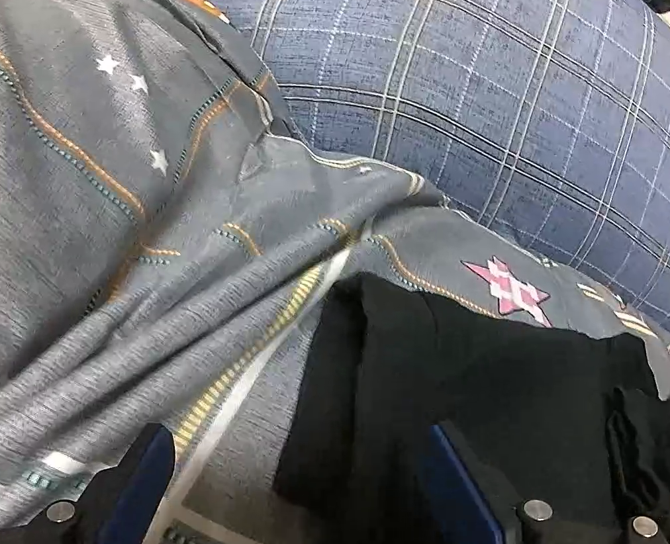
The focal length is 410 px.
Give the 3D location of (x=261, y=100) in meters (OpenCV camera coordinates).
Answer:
(-0.065, -0.162, 0.354)

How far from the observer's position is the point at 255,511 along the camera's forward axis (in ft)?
0.443

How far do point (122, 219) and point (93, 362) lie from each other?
0.088 meters

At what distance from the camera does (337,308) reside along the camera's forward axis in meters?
0.206

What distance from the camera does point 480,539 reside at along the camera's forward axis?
6.6 centimetres

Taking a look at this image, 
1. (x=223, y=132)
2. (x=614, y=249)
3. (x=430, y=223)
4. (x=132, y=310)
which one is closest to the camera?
(x=132, y=310)

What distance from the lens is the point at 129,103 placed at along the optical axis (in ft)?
0.700

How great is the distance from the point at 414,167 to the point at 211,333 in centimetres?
36.3

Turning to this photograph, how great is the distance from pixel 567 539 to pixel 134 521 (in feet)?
0.300

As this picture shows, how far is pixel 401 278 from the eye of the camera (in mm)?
273

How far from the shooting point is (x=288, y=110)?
1.423 feet

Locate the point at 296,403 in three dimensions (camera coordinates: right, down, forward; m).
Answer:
(-0.017, 0.060, 0.178)

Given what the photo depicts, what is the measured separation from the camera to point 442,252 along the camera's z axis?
0.329 metres

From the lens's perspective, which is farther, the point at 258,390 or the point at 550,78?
the point at 550,78

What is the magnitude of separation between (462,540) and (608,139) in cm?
53.9

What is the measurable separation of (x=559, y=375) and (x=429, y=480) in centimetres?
14.7

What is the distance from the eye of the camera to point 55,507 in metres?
0.059

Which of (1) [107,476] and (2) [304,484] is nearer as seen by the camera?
(1) [107,476]

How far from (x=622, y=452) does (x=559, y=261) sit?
34.6 cm

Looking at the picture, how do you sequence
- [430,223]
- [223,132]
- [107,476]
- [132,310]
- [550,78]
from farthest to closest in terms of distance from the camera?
1. [550,78]
2. [430,223]
3. [223,132]
4. [132,310]
5. [107,476]

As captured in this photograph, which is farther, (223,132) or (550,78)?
(550,78)

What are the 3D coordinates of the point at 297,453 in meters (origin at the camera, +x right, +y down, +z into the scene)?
(-0.014, 0.073, 0.153)

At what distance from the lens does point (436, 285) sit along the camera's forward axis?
0.287m
